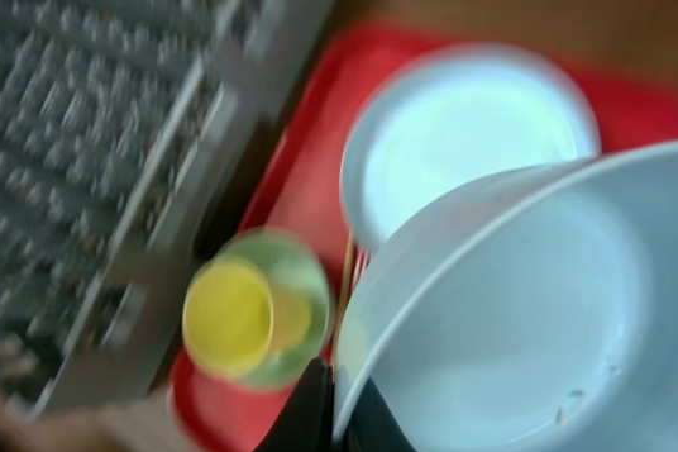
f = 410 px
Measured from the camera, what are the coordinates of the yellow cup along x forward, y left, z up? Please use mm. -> (290, 62, -63)
